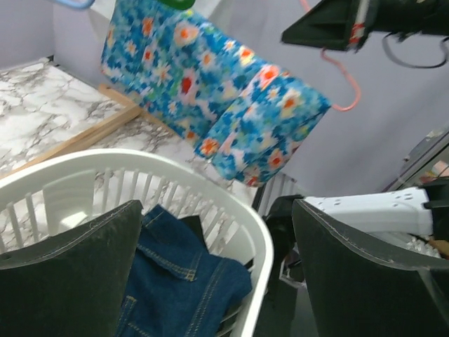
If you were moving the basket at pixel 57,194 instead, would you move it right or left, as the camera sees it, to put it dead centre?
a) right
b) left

a) right

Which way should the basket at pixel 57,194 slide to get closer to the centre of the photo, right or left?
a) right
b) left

a) right

